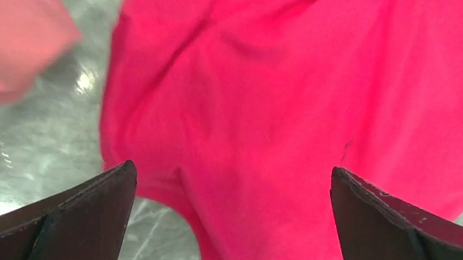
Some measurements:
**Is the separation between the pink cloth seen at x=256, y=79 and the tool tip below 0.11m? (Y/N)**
N

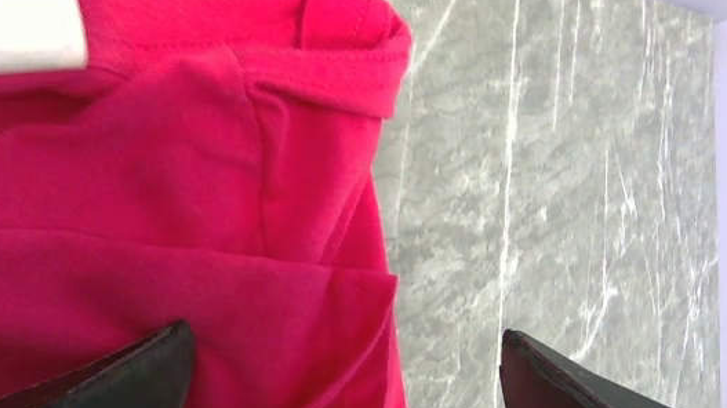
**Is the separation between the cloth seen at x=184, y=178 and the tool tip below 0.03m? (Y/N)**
N

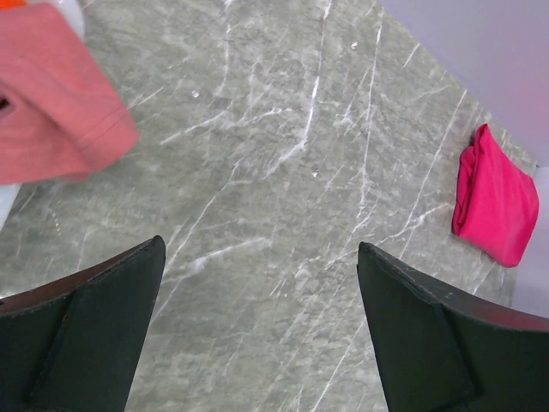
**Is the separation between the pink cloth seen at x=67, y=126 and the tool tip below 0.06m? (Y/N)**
N

